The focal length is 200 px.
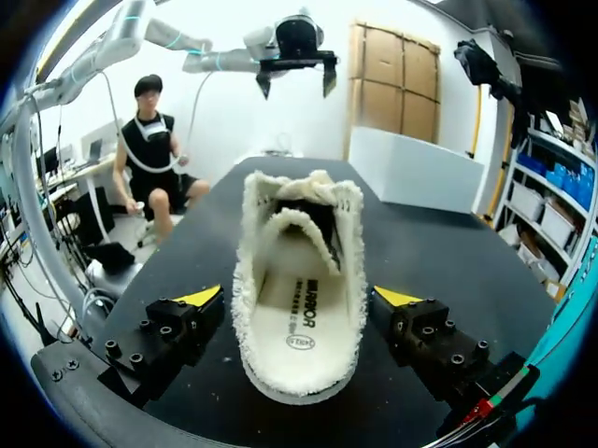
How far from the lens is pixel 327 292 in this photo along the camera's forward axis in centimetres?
14.9

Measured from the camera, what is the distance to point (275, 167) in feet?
1.875

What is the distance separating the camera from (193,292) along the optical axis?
16.1 centimetres

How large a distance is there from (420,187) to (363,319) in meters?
0.374

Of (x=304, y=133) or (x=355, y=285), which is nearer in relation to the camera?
(x=355, y=285)

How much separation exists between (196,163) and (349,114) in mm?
1376

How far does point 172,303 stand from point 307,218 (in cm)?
9.9

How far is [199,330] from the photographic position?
0.069 metres

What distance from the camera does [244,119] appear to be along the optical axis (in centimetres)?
140.2

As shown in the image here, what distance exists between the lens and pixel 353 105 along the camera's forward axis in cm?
123.3

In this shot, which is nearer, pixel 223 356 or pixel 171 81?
pixel 223 356

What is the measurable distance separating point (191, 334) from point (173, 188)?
1359 millimetres

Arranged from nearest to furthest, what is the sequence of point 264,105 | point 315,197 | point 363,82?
point 315,197 < point 363,82 < point 264,105

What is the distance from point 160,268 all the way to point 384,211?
0.364 metres

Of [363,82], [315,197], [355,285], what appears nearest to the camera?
[355,285]

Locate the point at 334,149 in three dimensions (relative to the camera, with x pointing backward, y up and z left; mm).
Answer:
(-1491, 571, -286)

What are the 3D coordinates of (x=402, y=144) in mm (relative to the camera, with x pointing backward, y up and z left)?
(-323, 149, -198)

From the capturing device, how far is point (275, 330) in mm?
112

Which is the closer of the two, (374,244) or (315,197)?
(315,197)

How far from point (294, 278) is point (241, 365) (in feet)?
0.276

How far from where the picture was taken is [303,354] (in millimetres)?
98

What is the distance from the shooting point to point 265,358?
0.284 feet

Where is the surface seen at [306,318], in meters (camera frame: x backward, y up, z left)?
(-0.125, -0.067, -0.005)
